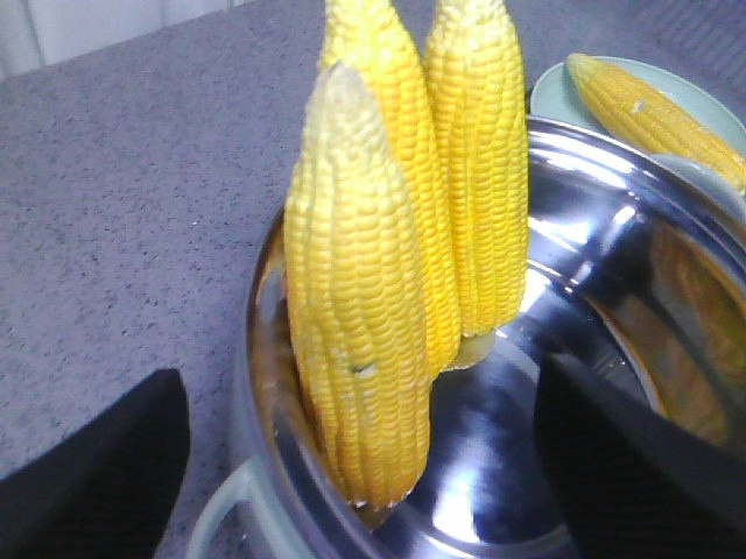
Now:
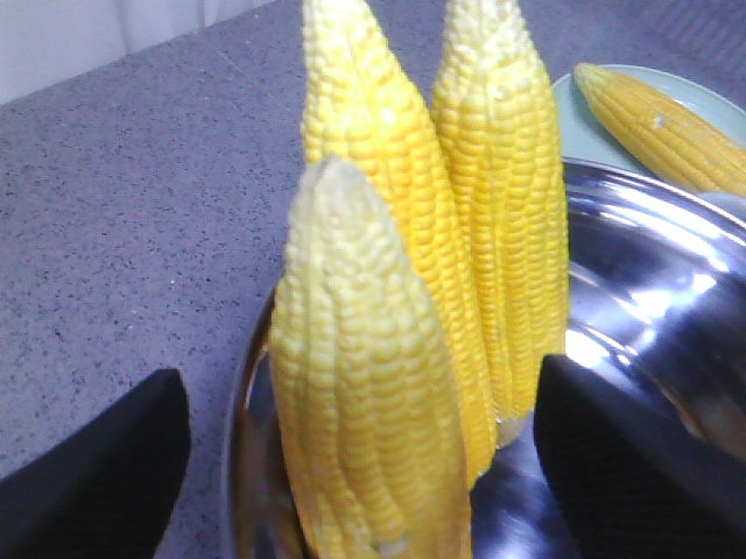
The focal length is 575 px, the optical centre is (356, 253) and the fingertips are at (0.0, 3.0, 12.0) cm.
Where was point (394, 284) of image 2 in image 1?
[377, 160]
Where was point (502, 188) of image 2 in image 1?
[474, 124]
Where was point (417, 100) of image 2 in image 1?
[410, 46]
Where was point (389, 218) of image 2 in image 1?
[377, 113]
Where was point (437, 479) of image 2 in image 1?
[400, 317]
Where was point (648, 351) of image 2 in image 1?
[584, 279]
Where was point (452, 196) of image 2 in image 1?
[433, 128]
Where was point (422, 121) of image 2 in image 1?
[412, 62]
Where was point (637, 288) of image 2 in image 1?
[581, 231]
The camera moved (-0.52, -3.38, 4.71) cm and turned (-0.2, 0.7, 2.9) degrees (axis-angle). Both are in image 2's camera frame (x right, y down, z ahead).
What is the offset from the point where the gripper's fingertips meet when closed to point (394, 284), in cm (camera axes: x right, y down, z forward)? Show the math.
Same point in image 1: (377, 160)
Lens distortion: small
Corrected for the turn = (377, 160) rotated by (0.2, -0.7, -2.9) degrees = (365, 157)
Parallax in y = 157 - 284 = -127 px
Pixels from centre = 157 - 253 = -96 px
Depth = (focal length * move down - pixels from centre * move ahead) / parallax = (575 * (-3.38) - (-96) * 4.71) / (-127) = (-1943.5 - (-452.16)) / (-127) = -1491.34 / (-127) = 11.7 cm
Right of the camera = (x - centre x) * depth / focal length = (394 - 356) * 11.7 / 575 = 0.8 cm
Down from the camera = (y - centre y) * depth / focal length = (284 - 253) * 11.7 / 575 = 0.6 cm
From the fingertips = (right, down, depth) - fingertips = (0.8, 0.6, 11.7) - (0.0, 3.0, 12.0) = (0.8, -2.4, -0.3) cm
Between the fingers? no
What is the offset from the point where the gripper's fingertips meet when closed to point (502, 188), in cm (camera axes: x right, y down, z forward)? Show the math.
Same point in image 1: (474, 124)
Lens distortion: small
Corrected for the turn = (474, 124) rotated by (0.2, -0.7, -2.9) degrees = (460, 117)
Parallax in y = 117 - 188 = -71 px
Pixels from centre = 117 - 253 = -136 px
Depth = (focal length * move down - pixels from centre * move ahead) / parallax = (575 * (-3.38) - (-136) * 4.71) / (-71) = (-1943.5 - (-640.56)) / (-71) = -1302.94 / (-71) = 18.4 cm
Right of the camera = (x - centre x) * depth / focal length = (502 - 356) * 18.4 / 575 = 4.7 cm
Down from the camera = (y - centre y) * depth / focal length = (188 - 253) * 18.4 / 575 = -2.1 cm
From the fingertips = (right, down, depth) - fingertips = (4.7, -2.1, 18.4) - (0.0, 3.0, 12.0) = (4.7, -5.1, 6.4) cm
Between the fingers? no
